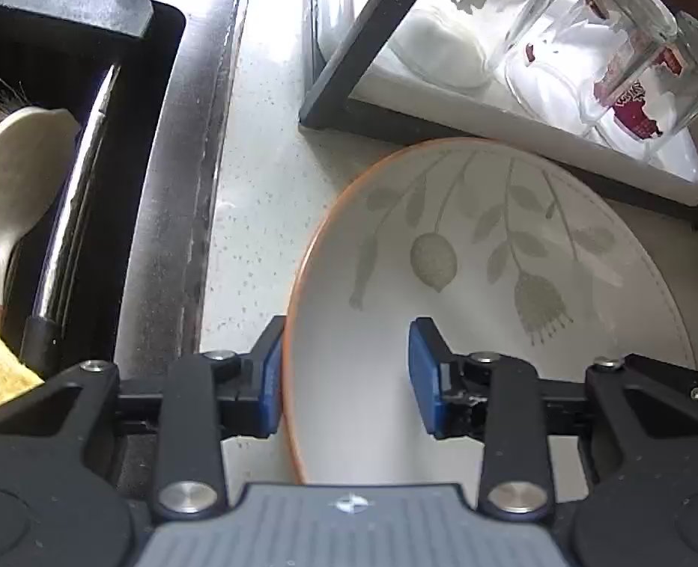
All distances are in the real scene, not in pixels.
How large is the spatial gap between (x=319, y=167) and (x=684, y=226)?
0.265 meters

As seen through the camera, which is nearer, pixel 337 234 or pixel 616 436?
pixel 616 436

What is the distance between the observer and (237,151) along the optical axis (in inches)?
7.97

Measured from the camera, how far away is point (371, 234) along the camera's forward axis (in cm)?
18.4

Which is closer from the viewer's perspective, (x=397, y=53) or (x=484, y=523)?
(x=484, y=523)

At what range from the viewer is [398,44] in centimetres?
24.2

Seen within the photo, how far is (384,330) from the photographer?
0.614 ft

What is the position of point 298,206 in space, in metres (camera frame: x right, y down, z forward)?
(-0.019, -0.028, 0.206)

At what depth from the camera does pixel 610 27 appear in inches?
9.52

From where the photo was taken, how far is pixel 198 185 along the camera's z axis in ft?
0.627

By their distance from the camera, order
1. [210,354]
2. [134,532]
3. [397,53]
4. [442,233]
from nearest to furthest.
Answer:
[134,532], [210,354], [442,233], [397,53]

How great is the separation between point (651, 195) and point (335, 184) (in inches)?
8.19

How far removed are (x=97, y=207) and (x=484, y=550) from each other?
0.575ft

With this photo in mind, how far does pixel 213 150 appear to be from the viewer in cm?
19.8

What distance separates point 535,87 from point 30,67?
24.9 centimetres

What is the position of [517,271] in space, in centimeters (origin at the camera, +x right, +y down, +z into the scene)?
(6.8, -0.4, 22.2)

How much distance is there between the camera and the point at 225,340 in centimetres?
17.6
